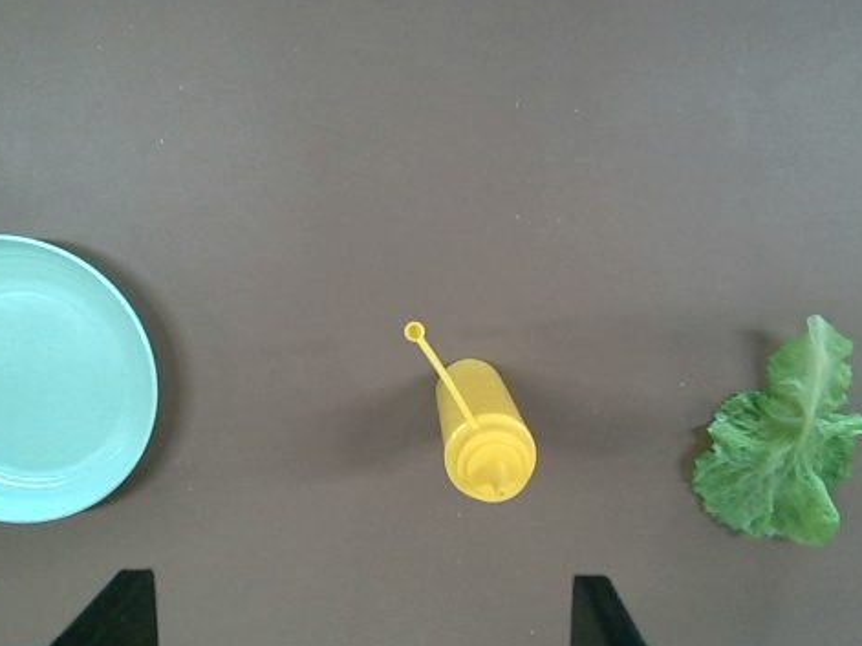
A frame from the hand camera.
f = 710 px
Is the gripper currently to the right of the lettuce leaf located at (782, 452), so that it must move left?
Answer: no
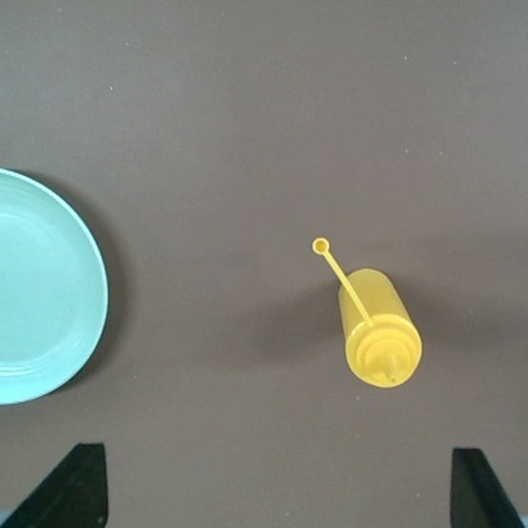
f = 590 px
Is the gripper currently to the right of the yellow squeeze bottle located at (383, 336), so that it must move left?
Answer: no
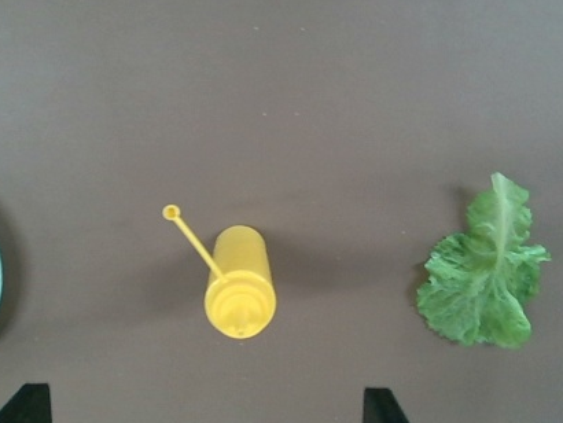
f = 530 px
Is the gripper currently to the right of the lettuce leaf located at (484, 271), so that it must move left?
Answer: no
